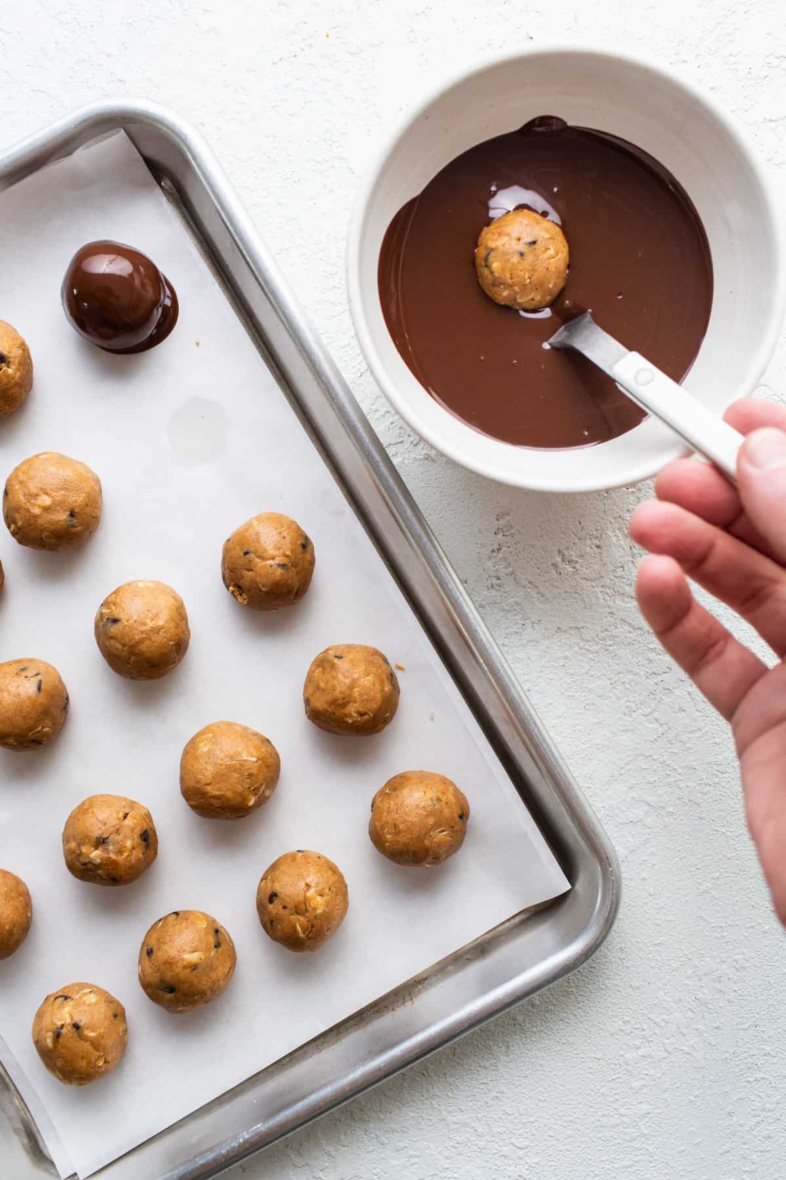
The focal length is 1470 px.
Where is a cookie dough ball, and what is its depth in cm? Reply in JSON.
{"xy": [185, 961], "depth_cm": 48.0}
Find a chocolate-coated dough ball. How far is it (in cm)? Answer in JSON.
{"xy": [118, 297], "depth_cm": 48.2}
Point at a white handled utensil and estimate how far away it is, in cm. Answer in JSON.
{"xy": [655, 392], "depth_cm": 43.3}
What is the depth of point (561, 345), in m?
0.463
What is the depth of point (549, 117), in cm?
46.4
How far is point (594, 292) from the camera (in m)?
0.466
